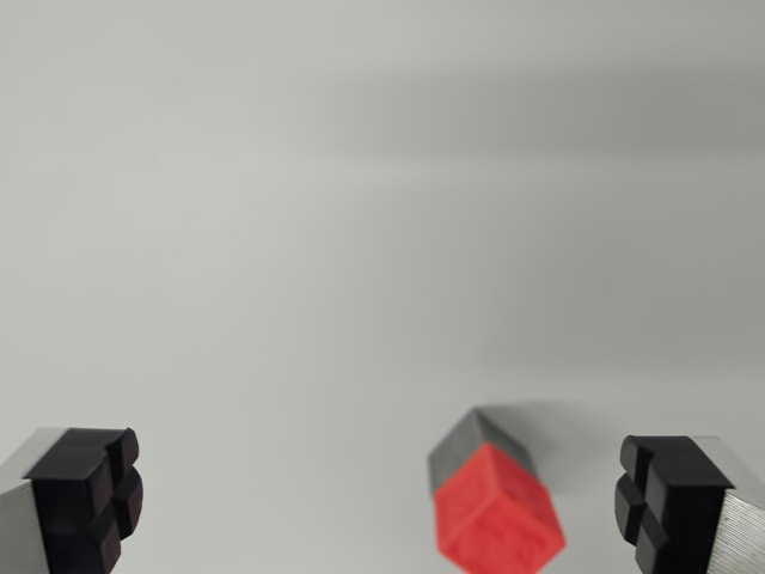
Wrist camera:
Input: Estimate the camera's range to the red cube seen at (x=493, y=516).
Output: The camera is 0.348 metres from the red cube seen at (x=493, y=516).
